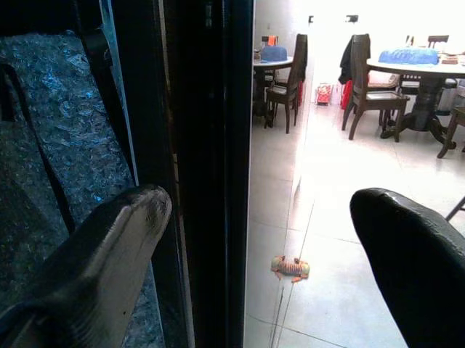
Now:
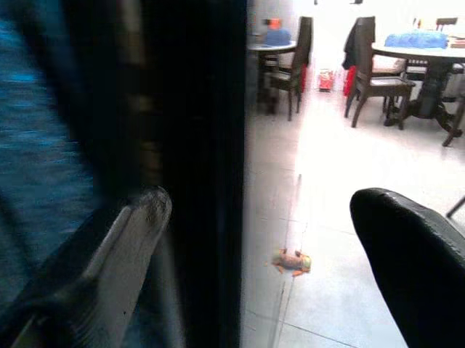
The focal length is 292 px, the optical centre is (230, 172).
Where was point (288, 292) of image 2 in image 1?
[287, 297]
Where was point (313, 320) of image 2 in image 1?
[311, 324]
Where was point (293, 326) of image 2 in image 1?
[292, 330]
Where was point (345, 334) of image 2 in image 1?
[342, 338]
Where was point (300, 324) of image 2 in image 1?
[299, 328]
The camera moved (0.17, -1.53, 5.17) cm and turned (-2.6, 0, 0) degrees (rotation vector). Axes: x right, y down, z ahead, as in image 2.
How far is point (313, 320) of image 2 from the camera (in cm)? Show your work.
Match in image 1: (311, 324)
Lens distortion: small
With the camera's turn undone = (311, 324) rotated by (2.6, 0, 0) degrees = (309, 308)
Disparity in y = 308 - 320 = -12 px
Pixels from centre = 308 - 172 = 136 px
Depth = (focal length * move down - pixels from centre * move ahead) / disparity = (292 * (-1.53) - 136 * 5.17) / (-12) = (-446.76 - 703.12) / (-12) = -1149.88 / (-12) = 95.8 cm
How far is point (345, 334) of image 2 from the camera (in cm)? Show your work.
Match in image 1: (342, 338)
Lens distortion: small
With the camera's turn undone = (342, 338) rotated by (2.6, 0, 0) degrees = (339, 321)
Disparity in y = 321 - 334 = -13 px
Pixels from centre = 321 - 172 = 149 px
Depth = (focal length * move down - pixels from centre * move ahead) / disparity = (292 * (-1.53) - 149 * 5.17) / (-13) = (-446.76 - 770.33) / (-13) = -1217.09 / (-13) = 93.6 cm
